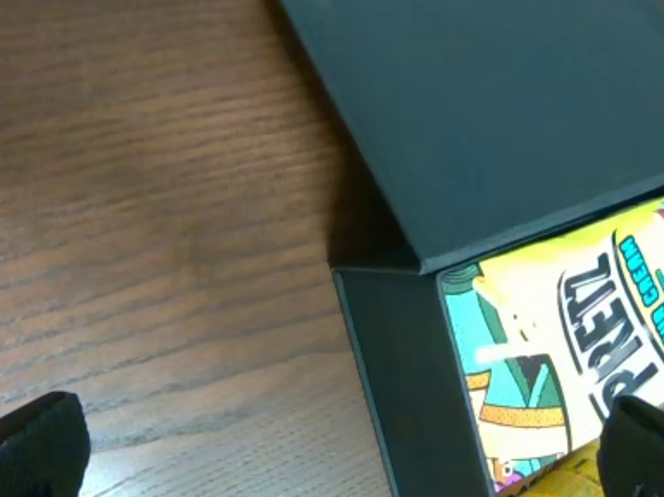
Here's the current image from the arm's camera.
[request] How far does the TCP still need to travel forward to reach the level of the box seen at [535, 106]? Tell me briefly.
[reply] Looks like 15.4 cm.
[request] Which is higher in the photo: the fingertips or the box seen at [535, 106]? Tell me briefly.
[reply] In the photo, the box seen at [535, 106] appears higher than the fingertips.
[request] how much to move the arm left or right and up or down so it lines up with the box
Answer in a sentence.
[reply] 8.0 cm right and 1.5 cm up should do it.
